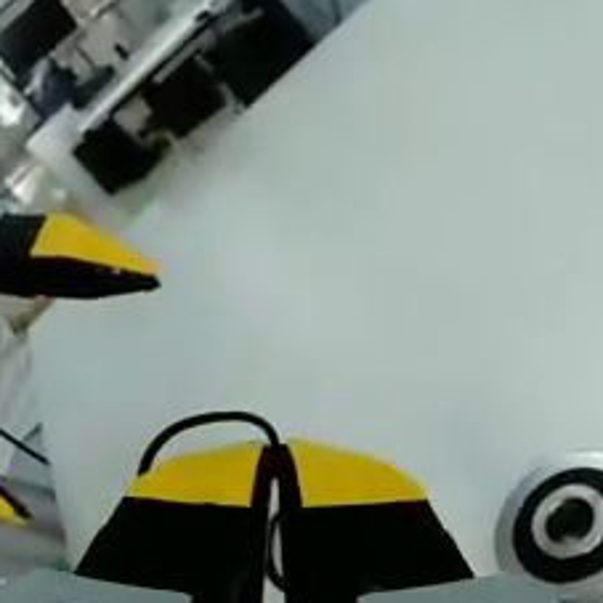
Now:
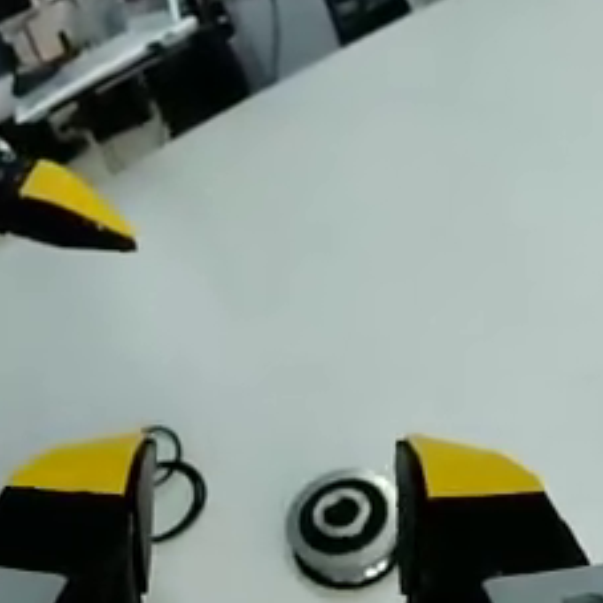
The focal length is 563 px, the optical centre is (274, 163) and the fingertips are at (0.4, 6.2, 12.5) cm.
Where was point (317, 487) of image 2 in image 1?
[529, 489]
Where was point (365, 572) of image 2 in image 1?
out of view
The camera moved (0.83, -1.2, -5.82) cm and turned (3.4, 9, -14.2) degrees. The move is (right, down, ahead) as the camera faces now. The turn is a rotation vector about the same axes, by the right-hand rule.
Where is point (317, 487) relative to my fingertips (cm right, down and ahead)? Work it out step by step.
In image 1: (529, 489)
Lens distortion: too large to triangulate
Estimated depth ≈ 17.5 cm
Right of the camera ≈ 1.5 cm
Down from the camera ≈ 11.4 cm
From the fingertips = (right, down, depth) − fingertips = (1.5, 11.4, 17.5) − (0.4, 6.2, 12.5) = (1.1, 5.2, 5.0) cm
Between the fingers? no
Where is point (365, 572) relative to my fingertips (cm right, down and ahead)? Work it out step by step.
In image 1: out of view, so can't triangulate
Estimated depth ≈ 14.8 cm
Right of the camera ≈ 3.0 cm
Down from the camera ≈ 13.5 cm
From the fingertips = (right, down, depth) − fingertips = (3.0, 13.5, 14.8) − (0.4, 6.2, 12.5) = (2.6, 7.3, 2.3) cm
Between the fingers? no
